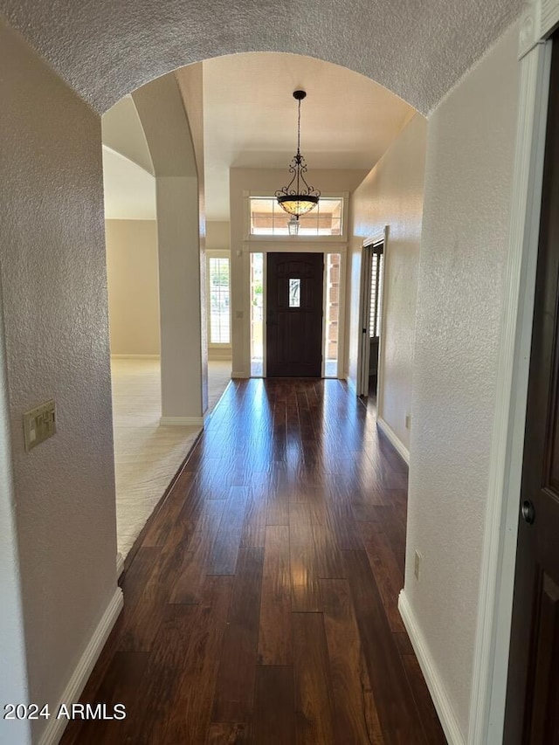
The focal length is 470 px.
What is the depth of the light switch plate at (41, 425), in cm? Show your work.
Edge pixels: (53, 401), (26, 451)
Physical span: about 16.7 cm
Span in the image = sqrt((53 - 26)^2 + (451 - 401)^2) = 57 px
Depth = focal length * physical span / span in the image = 470 * 16.7 / 57 = 137.7 cm
